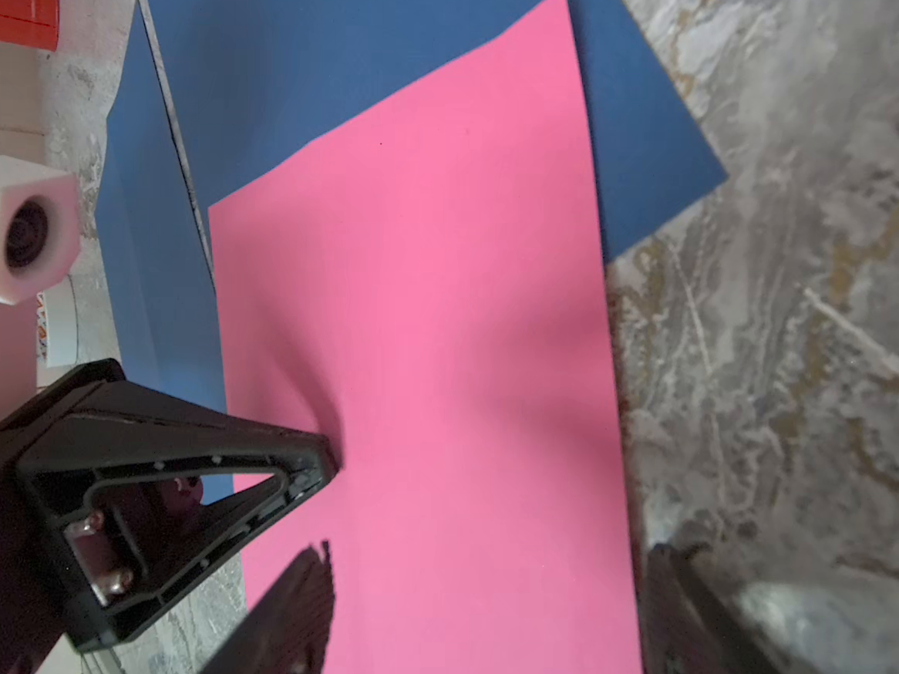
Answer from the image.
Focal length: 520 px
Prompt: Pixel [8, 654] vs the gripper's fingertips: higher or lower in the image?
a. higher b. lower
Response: b

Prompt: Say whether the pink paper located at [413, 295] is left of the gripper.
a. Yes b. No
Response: a

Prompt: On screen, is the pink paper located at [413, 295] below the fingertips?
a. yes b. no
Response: b

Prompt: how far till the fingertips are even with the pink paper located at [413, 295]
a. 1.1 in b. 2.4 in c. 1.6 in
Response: b

